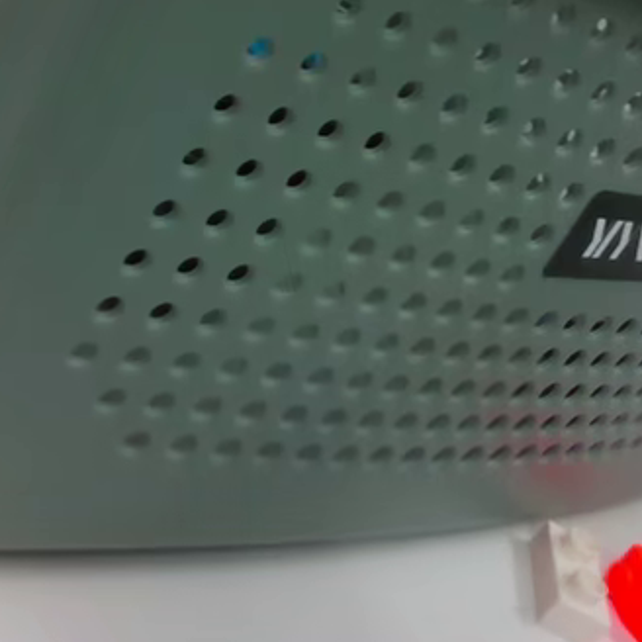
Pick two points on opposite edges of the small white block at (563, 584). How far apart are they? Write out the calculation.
Real size ≈ 1.9 cm
Endpoints: (533, 590), (601, 578)
Apparent size = sqrt((601 - 533)^2 + (590 - 578)^2) = 69 px
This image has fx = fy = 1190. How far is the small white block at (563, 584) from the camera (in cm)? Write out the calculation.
Distance = focal length * real size / apparent size = 1190 * 1.9 / 69 = 32.8 cm
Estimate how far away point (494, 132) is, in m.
0.20
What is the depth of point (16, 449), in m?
0.20
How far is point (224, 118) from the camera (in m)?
0.18
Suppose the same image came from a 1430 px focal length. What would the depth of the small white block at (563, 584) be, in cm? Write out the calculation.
Distance = focal length * real size / apparent size = 1430 * 1.9 / 69 = 39.4 cm
